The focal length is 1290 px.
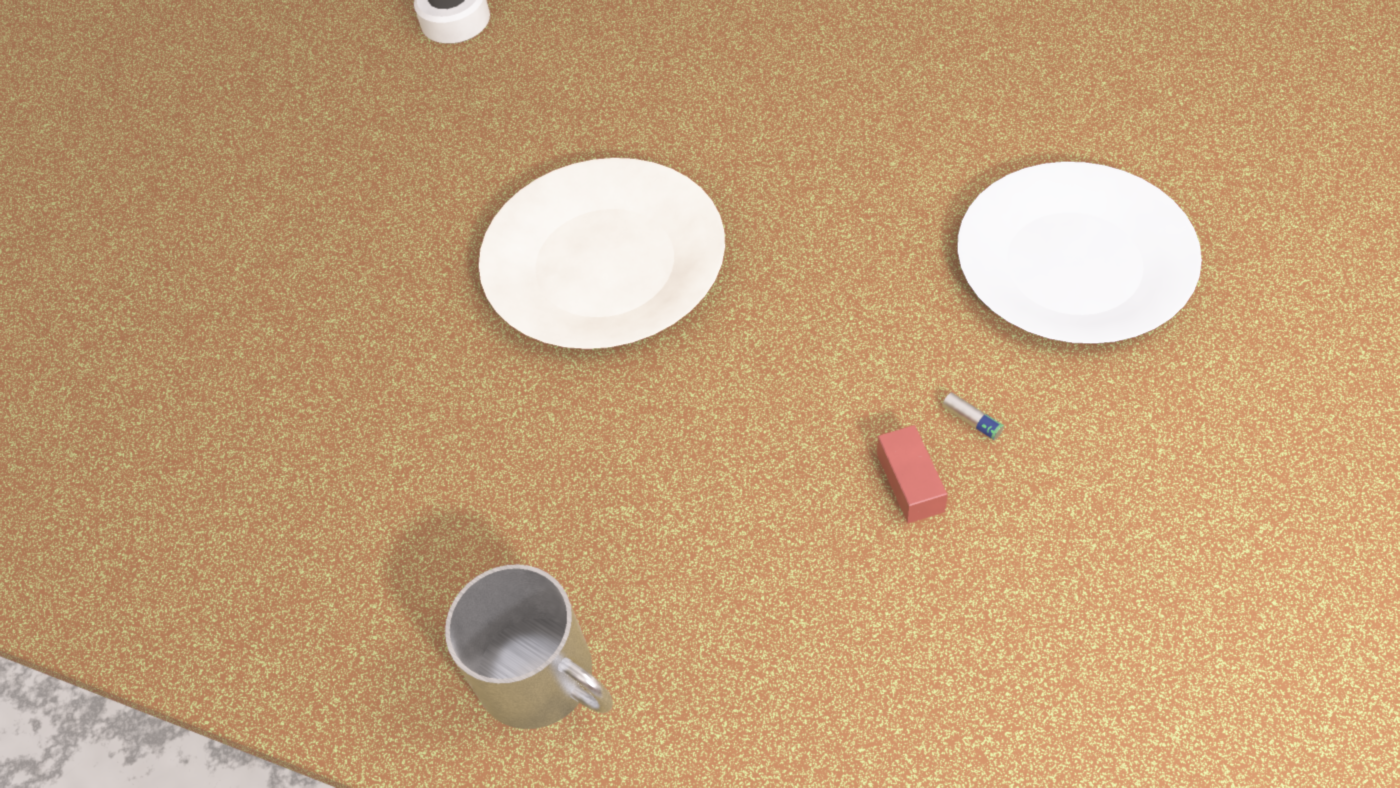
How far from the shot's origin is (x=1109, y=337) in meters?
1.04

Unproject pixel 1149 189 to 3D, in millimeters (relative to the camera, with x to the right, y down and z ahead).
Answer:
(391, -178, 1120)

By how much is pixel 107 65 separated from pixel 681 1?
617mm

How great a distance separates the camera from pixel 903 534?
97.9cm

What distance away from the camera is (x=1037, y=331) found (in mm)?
1046

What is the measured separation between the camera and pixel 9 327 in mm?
1179

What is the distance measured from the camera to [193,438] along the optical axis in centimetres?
109.0

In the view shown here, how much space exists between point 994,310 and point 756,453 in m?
0.23

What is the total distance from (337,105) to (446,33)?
134mm

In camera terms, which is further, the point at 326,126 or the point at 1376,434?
the point at 326,126

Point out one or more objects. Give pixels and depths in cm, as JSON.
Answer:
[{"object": "plate", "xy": [601, 253], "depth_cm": 115.9}, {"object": "box", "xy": [911, 474], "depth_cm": 97.4}]

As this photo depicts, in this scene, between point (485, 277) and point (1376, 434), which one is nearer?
point (1376, 434)

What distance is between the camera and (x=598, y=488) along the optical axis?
1026 millimetres

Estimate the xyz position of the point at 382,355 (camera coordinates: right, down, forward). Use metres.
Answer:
(-0.276, -0.034, 1.122)

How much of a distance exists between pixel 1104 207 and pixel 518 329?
52.2cm

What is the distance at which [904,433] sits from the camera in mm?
995

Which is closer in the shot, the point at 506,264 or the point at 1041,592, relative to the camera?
the point at 1041,592

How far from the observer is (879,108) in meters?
1.24
